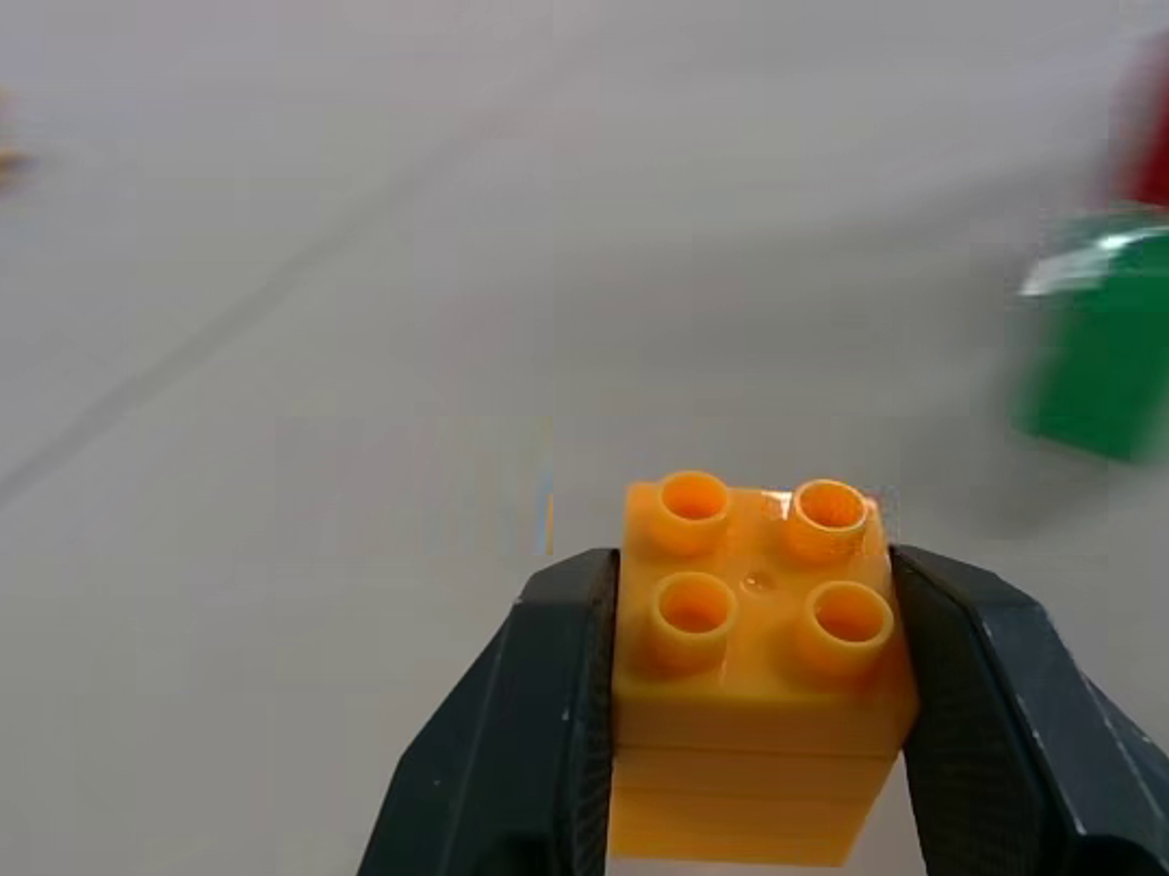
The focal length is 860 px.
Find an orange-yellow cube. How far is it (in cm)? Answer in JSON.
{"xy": [753, 666], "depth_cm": 8.7}
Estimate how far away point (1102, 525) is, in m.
0.175
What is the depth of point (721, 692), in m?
0.085
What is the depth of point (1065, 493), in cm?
18.2
